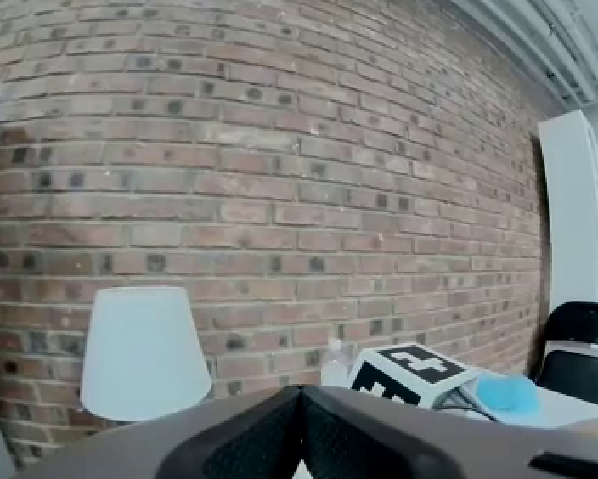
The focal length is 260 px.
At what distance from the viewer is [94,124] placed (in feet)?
1.492

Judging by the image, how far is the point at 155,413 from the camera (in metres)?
0.270

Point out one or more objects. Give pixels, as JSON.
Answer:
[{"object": "black chair", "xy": [590, 347]}]

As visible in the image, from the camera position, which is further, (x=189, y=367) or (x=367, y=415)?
(x=189, y=367)

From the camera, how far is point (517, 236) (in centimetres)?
96.2

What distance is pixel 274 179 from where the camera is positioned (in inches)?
23.31

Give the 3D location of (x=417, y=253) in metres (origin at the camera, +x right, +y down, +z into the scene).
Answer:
(0.355, 0.041, 0.730)

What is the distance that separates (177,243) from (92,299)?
22.0cm

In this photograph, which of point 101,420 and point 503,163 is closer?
point 101,420

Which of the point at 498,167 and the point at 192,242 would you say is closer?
the point at 192,242

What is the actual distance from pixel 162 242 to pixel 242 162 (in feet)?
0.819

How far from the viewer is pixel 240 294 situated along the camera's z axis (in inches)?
21.54

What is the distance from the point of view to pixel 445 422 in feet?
0.194

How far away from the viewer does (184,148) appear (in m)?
0.524

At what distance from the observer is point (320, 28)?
2.194 ft

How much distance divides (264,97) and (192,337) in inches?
22.17

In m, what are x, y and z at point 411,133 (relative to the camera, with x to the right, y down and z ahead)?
(0.360, -0.343, 0.756)

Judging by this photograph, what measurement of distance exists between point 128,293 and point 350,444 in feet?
1.222
